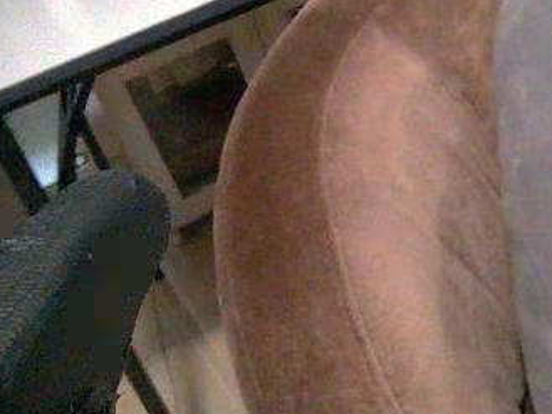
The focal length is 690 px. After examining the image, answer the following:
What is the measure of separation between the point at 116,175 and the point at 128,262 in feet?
0.04

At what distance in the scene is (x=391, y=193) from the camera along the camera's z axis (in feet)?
1.62

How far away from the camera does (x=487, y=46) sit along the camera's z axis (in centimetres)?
57.9

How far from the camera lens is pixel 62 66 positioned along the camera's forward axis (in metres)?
0.67

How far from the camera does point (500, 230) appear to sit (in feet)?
1.86

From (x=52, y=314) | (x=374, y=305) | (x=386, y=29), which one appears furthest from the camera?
(x=386, y=29)

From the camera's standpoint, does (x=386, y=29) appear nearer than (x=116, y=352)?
No

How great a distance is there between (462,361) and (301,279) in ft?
0.41

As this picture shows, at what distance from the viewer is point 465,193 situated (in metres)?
0.54

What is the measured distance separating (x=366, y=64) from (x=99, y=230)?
0.49 metres

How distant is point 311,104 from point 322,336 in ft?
0.62

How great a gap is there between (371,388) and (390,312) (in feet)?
0.16

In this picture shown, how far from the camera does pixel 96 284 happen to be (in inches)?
3.08

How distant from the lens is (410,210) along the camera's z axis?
0.49m

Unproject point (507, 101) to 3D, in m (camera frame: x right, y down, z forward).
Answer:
(0.167, -0.076, 0.479)

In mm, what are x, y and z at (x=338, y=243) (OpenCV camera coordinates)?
(42, 25, 455)

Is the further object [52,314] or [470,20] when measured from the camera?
[470,20]

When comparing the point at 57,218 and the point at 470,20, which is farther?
the point at 470,20

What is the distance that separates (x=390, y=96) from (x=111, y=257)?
0.48 meters

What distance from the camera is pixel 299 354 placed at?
1.410 feet

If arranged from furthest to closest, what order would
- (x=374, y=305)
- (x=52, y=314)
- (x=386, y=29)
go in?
(x=386, y=29) > (x=374, y=305) > (x=52, y=314)

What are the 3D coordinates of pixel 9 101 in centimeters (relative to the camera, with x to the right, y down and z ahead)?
(-25.8, -10.3, 66.9)

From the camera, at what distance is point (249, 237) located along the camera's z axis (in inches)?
18.75
